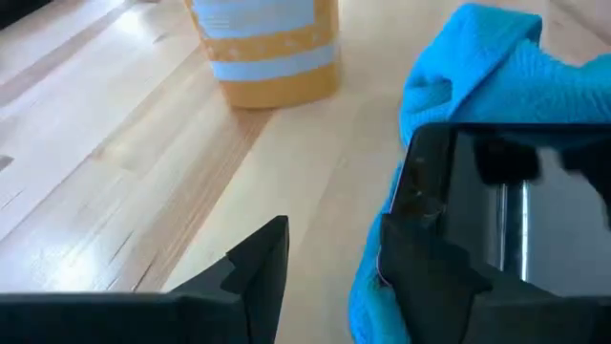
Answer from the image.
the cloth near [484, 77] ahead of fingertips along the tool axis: 4.1 cm.
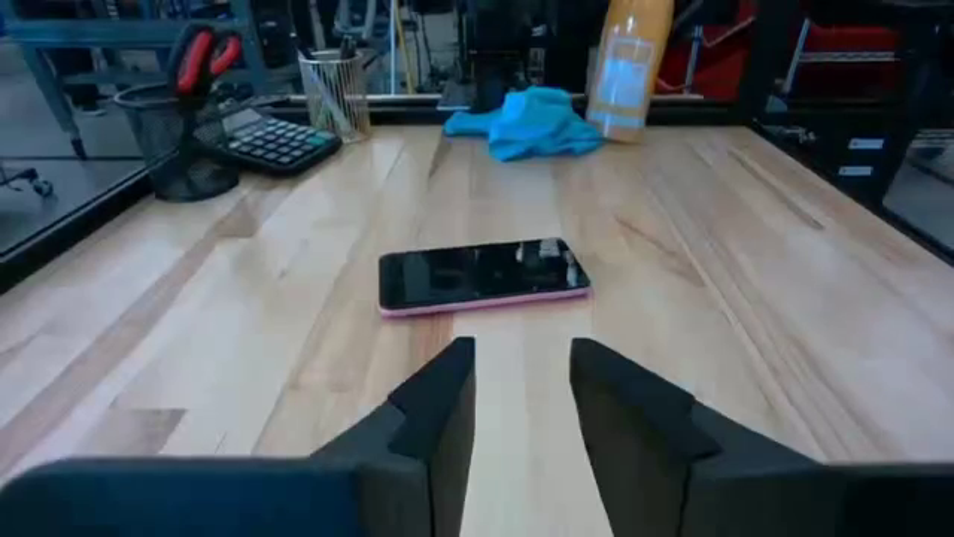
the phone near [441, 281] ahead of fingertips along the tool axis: 24.2 cm.
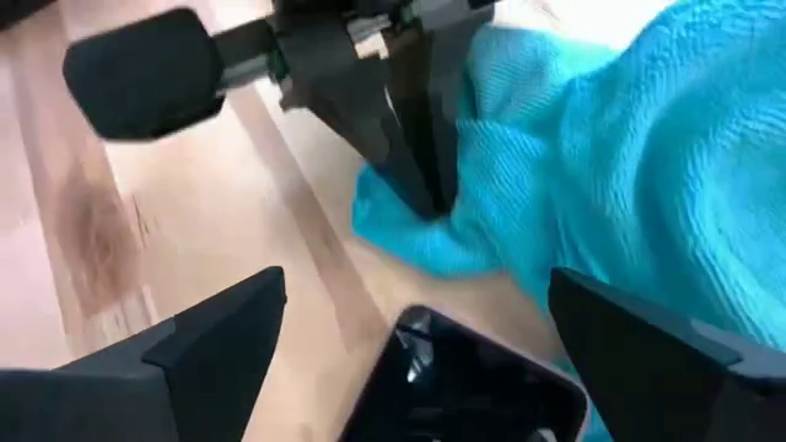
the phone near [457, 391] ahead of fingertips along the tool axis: 2.6 cm.
